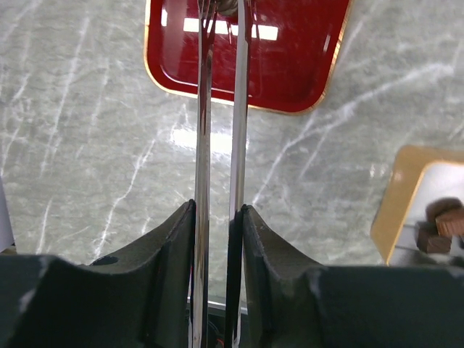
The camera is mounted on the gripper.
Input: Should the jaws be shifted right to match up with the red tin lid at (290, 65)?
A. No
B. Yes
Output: B
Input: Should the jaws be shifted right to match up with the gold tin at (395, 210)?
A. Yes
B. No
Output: A
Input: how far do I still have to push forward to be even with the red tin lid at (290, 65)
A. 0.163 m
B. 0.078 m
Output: A
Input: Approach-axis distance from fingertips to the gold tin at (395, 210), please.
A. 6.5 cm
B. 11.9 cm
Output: A
